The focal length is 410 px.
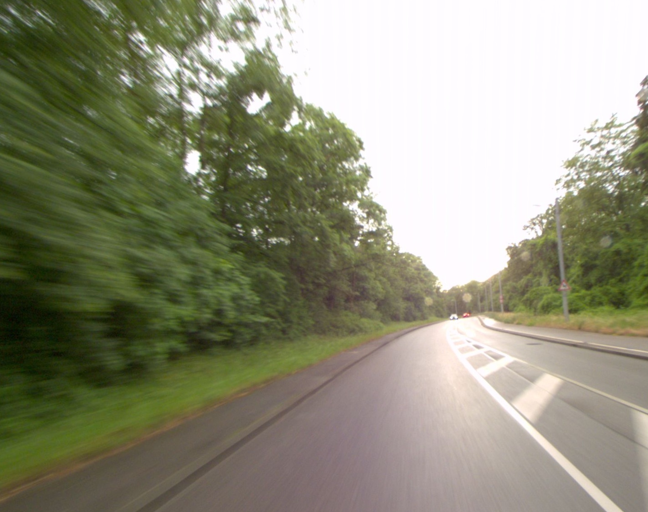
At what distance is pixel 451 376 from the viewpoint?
10502 millimetres

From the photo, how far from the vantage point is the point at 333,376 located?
36.4ft

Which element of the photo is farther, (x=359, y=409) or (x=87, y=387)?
(x=87, y=387)

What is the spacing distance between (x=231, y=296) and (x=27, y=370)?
758 cm

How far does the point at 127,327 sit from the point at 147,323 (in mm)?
408

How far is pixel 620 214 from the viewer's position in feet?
110

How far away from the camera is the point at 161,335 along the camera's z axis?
33.6ft

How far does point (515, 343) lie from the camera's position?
1936 cm

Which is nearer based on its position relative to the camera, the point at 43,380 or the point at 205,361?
the point at 43,380

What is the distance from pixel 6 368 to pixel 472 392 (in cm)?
819

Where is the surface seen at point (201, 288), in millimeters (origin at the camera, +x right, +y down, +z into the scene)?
(-3407, 1044, 13152)

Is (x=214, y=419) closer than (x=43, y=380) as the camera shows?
Yes

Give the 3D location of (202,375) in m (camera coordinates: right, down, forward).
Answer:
(-3.33, 3.46, 12.45)

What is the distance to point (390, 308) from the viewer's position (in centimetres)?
5291

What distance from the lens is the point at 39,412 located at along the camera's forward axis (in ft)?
24.5

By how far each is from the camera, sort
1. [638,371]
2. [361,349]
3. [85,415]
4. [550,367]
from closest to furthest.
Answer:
[85,415], [638,371], [550,367], [361,349]

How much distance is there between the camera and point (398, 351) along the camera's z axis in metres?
18.5

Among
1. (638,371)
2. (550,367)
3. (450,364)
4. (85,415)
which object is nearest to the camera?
(85,415)

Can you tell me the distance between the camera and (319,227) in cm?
2033

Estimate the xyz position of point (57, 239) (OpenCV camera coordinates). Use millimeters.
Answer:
(-2882, -115, 5464)

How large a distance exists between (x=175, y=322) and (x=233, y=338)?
561 centimetres

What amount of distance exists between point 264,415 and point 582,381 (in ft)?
22.9

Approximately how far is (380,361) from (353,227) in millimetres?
13153
